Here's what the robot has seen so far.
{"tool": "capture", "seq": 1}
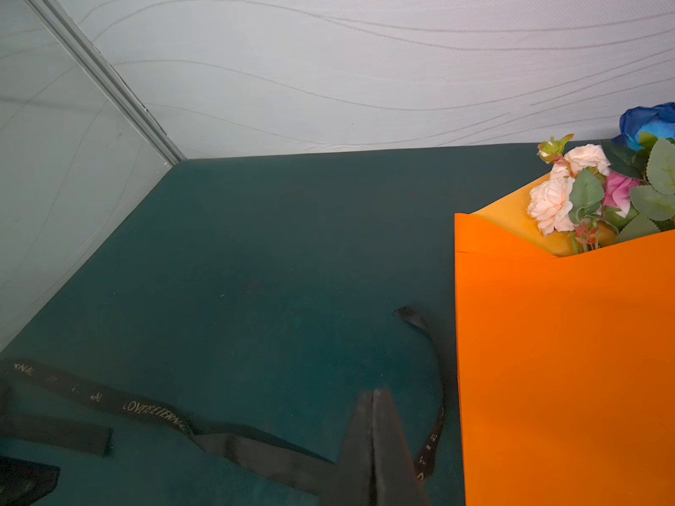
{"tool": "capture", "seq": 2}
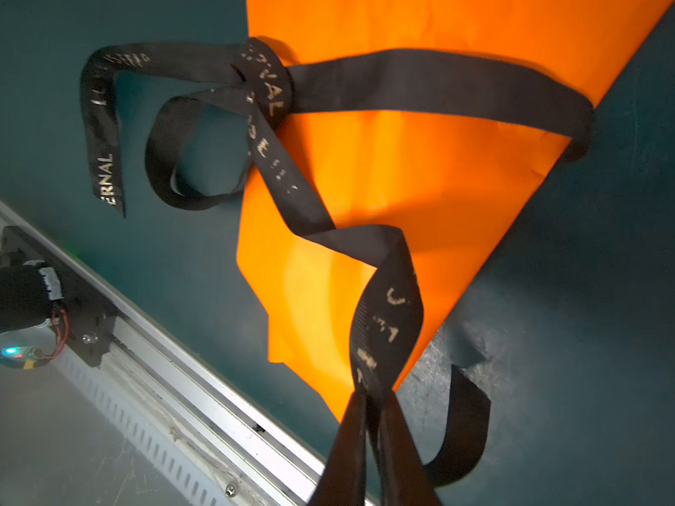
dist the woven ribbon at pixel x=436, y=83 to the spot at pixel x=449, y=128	21 millimeters
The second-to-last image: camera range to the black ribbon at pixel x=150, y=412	370 millimeters
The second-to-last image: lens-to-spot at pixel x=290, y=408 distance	316 millimeters
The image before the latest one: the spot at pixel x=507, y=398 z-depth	243 millimeters
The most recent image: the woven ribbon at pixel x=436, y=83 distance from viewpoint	130 millimeters
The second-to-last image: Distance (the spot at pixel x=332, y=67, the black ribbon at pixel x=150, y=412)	524 millimeters
